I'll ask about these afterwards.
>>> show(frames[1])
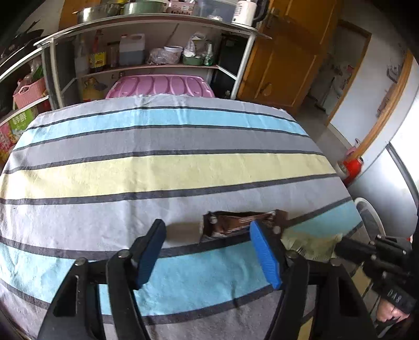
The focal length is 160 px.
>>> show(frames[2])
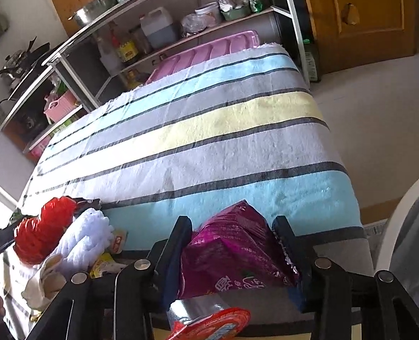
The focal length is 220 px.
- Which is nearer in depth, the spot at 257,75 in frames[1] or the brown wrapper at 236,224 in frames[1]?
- the brown wrapper at 236,224 in frames[1]
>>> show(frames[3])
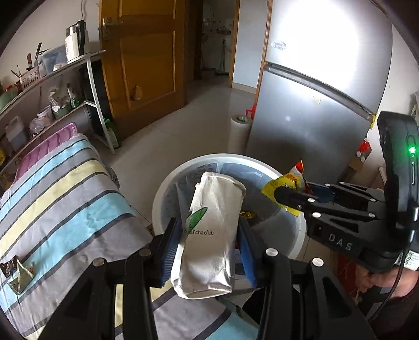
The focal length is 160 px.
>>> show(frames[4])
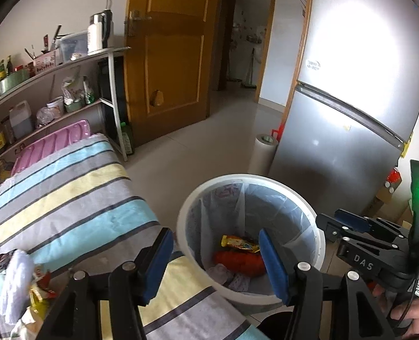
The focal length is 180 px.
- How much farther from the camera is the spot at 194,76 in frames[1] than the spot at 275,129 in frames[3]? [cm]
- 25.8 cm
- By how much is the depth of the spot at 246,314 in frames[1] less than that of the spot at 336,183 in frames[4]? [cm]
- 48.9 cm
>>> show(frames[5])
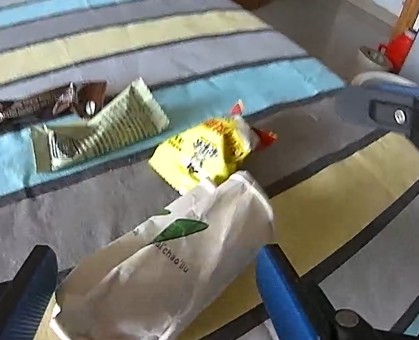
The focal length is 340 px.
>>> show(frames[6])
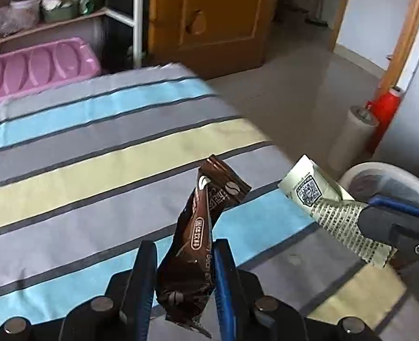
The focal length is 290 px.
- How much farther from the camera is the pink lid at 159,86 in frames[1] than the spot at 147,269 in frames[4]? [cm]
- 62.3 cm
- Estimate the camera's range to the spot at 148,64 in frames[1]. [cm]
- 75.8 cm
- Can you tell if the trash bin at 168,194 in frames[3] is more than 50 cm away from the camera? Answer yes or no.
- no
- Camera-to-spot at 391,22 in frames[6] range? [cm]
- 178.1 cm
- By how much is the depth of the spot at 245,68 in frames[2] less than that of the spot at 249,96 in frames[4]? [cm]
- 240.2 cm
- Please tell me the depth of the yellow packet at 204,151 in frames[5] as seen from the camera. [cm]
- 16.2 cm
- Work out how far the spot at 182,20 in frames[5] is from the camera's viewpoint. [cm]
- 29.8 cm
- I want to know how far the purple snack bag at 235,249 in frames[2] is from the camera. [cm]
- 8.8 cm
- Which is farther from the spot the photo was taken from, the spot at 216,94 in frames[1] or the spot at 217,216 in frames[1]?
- the spot at 216,94 in frames[1]
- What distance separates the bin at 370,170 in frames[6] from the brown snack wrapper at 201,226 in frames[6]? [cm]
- 35.0 cm
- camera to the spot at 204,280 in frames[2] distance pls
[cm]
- 8.6 cm
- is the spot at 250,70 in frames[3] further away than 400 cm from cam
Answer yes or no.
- no
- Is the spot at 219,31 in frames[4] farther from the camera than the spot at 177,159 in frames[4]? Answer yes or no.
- yes
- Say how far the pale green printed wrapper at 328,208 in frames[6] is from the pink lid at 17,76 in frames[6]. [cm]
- 89.6 cm
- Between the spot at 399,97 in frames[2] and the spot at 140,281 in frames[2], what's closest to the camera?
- the spot at 140,281 in frames[2]
